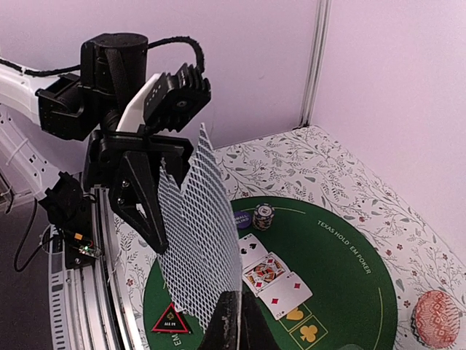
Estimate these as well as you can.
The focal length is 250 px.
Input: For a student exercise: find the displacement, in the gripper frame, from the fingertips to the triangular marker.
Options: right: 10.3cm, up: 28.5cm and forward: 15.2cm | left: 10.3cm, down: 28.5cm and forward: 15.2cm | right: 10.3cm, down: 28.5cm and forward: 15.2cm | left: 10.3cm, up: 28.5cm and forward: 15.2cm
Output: left: 10.3cm, down: 28.5cm and forward: 15.2cm
